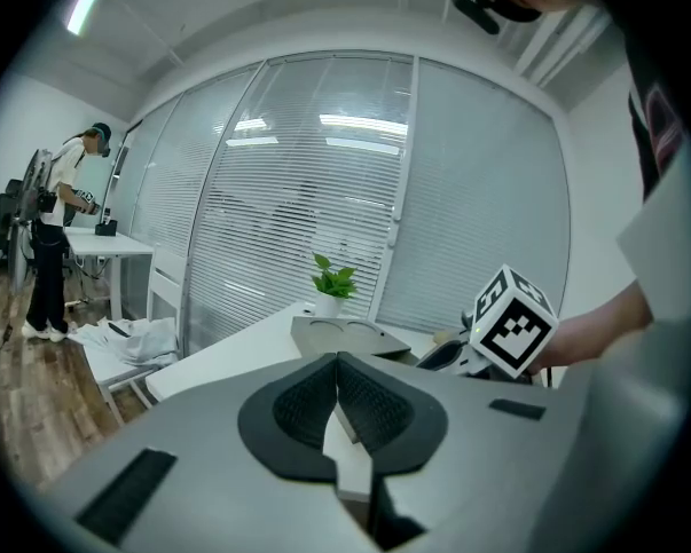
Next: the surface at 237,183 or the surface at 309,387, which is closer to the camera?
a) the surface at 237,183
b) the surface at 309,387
b
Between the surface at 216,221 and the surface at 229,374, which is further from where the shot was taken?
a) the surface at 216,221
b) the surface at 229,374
a
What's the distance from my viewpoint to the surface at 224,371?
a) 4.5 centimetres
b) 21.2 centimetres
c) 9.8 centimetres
b
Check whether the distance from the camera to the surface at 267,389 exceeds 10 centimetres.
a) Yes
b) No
b
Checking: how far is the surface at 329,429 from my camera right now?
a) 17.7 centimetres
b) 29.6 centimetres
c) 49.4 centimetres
a
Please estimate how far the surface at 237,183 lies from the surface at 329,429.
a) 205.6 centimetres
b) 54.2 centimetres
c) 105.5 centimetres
c
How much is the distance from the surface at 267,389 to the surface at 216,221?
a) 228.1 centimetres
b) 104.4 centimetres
b
